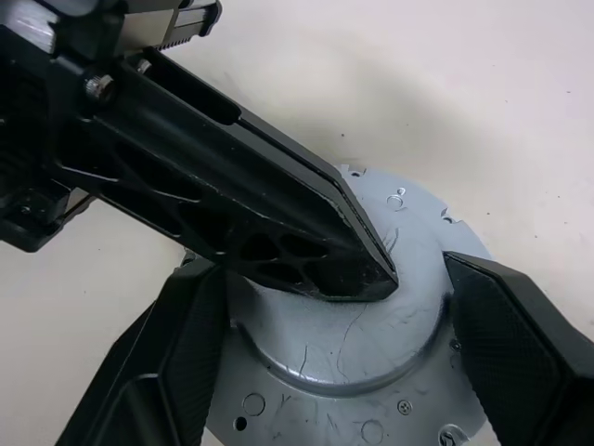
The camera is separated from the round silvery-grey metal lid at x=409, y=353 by eight centimetres.
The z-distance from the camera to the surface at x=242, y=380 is eight centimetres.
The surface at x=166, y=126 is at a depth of six centimetres.
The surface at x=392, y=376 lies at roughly eight centimetres from the camera.
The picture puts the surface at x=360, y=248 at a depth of seven centimetres.
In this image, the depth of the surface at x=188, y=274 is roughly eight centimetres.
